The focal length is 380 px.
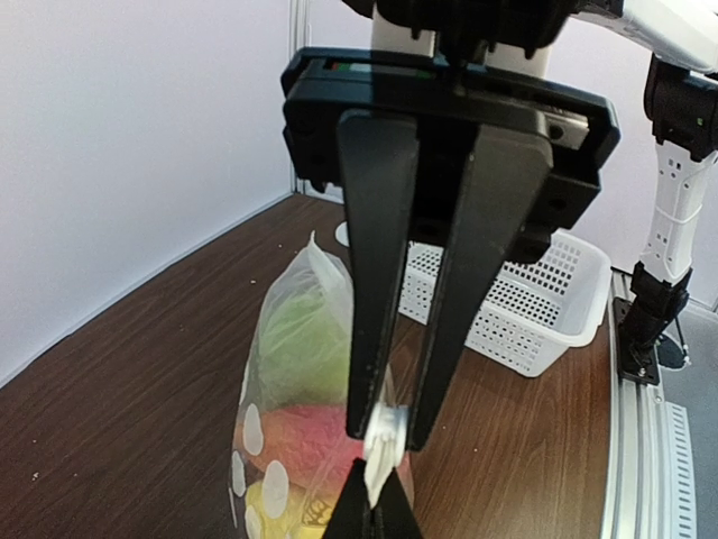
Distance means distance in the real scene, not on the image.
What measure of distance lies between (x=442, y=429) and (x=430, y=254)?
33.0 cm

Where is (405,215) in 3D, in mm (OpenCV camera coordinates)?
(8, -15, 83)

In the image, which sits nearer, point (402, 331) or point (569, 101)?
point (569, 101)

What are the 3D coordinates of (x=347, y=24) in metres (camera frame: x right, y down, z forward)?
(-0.045, -0.536, 0.665)

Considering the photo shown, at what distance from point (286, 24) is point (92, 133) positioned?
1.593 feet

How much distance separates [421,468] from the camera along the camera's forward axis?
1.097 ft

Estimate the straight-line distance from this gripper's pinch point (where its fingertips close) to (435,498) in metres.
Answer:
0.269

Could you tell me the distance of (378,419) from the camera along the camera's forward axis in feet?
0.278

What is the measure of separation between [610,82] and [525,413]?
55.5 centimetres

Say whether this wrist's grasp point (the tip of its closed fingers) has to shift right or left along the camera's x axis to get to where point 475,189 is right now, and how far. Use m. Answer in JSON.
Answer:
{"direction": "right", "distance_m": 0.023}

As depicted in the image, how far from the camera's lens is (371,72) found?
0.091 m

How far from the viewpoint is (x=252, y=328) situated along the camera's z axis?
48.4 cm

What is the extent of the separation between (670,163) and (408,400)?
0.391 meters

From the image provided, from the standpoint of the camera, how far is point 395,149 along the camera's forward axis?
8.3 cm

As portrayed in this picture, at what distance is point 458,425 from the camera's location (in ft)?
1.244

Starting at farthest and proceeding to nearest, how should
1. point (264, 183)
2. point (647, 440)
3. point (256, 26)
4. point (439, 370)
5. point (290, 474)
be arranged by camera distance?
point (264, 183)
point (256, 26)
point (647, 440)
point (290, 474)
point (439, 370)

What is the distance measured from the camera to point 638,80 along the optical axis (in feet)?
1.538

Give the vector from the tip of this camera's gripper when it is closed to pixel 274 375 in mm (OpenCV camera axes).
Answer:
(-45, -9, 76)

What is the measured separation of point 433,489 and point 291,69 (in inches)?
13.73

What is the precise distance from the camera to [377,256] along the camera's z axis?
83mm

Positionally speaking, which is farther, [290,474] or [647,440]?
[647,440]

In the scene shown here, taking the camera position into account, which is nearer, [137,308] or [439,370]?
[439,370]

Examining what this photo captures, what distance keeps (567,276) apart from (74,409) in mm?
716

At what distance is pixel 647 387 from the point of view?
0.412 metres

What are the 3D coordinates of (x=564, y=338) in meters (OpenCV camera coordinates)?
(0.199, 0.058, 0.345)

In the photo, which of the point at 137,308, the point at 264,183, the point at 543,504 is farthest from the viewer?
the point at 264,183

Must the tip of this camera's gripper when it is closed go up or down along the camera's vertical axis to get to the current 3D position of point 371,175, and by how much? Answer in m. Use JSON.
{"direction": "up", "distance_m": 0.077}
